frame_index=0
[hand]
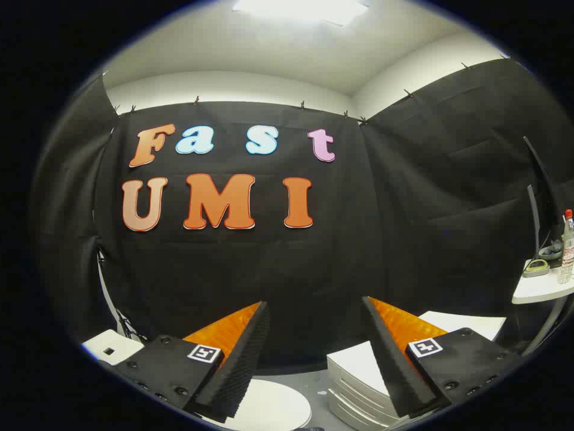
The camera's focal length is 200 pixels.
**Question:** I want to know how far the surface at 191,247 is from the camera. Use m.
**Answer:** 0.980 metres.

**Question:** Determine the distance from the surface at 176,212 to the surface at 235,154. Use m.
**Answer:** 0.531 metres.

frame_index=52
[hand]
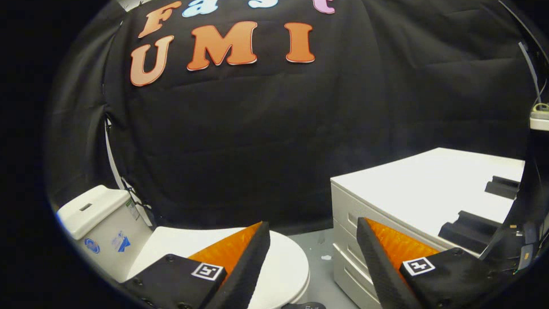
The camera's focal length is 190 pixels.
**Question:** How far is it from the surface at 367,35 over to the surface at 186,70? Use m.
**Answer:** 1.225 metres.

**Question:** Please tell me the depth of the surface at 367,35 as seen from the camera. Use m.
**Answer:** 0.934 metres.

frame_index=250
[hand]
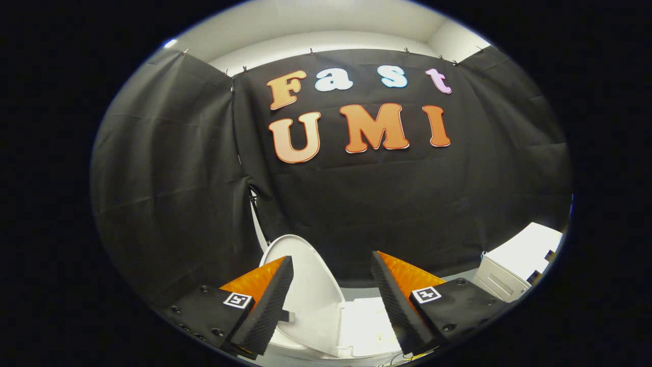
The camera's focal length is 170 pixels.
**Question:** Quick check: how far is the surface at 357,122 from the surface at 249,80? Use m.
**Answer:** 0.959 metres.

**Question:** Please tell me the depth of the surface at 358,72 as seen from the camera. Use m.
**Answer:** 0.917 metres.

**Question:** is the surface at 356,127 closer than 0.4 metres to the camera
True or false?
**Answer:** False.

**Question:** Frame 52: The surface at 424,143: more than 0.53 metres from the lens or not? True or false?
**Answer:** True.

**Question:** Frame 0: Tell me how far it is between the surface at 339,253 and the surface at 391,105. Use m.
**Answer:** 1.451 metres.

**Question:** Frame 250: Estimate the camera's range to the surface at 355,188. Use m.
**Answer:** 1.029 metres.

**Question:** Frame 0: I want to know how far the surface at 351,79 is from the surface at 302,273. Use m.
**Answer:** 2.855 metres.

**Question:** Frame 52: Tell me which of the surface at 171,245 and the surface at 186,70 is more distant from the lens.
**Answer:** The surface at 186,70.

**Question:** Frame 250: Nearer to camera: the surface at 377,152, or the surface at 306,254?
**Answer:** The surface at 306,254.

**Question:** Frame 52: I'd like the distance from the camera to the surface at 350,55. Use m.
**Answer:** 0.964 metres.

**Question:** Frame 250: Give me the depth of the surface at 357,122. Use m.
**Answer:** 0.948 metres.

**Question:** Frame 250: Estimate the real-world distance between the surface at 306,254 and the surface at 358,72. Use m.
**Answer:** 1.324 metres.

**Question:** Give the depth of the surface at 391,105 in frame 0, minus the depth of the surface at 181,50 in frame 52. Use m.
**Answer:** 0.387 metres.

